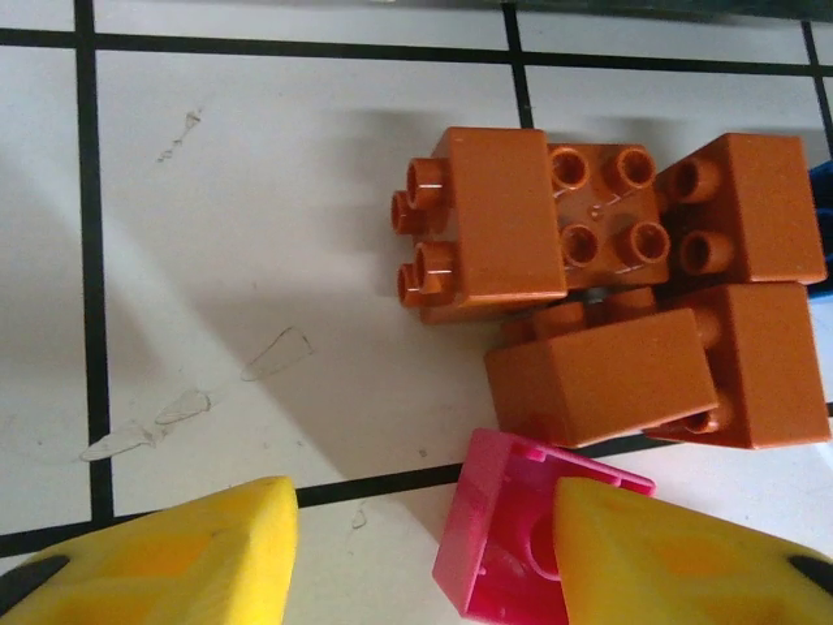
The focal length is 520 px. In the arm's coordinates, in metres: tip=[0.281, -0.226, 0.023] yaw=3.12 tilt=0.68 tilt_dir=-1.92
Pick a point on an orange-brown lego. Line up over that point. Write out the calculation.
Orange-brown lego: pixel (752, 326)
Spot straight below the gripper: (401, 489)
Offset right in the image ≈ 0.061 m
Offset up in the image ≈ 0.033 m
Image right, in the arm's axes = (cos(yaw), sin(yaw)) = (cos(3.12), sin(3.12)) = (-1.000, 0.022)
Image up, in the arm's axes = (-sin(yaw), cos(yaw)) = (-0.022, -1.000)
Move = offset right * image right + offset up * image up = 0.061 * (-1.000, 0.022) + 0.033 * (-0.022, -1.000) = (-0.062, -0.032) m
Target = tip + move = (0.281, -0.226) + (-0.062, -0.032) = (0.219, -0.258) m
Distance to move = sqrt((-0.062)^2 + (-0.032)^2) = 0.070 m
Lined up before moving (within 0.02 m)? 0.070 >= 0.02, so no
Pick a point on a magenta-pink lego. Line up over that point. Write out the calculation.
Magenta-pink lego: pixel (496, 569)
Spot straight below the gripper: (401, 489)
Offset right in the image ≈ 0.014 m
Offset up in the image ≈ -0.013 m
Image right, in the arm's axes = (cos(yaw), sin(yaw)) = (cos(3.12), sin(3.12)) = (-1.000, 0.022)
Image up, in the arm's axes = (-sin(yaw), cos(yaw)) = (-0.022, -1.000)
Move = offset right * image right + offset up * image up = 0.014 * (-1.000, 0.022) + (-0.013) * (-0.022, -1.000) = (-0.014, 0.013) m
Target = tip + move = (0.281, -0.226) + (-0.014, 0.013) = (0.267, -0.213) m
Distance to move = sqrt((-0.014)^2 + 0.013^2) = 0.019 m
Lined up before moving (within 0.02 m)? 0.019 < 0.02, so yes
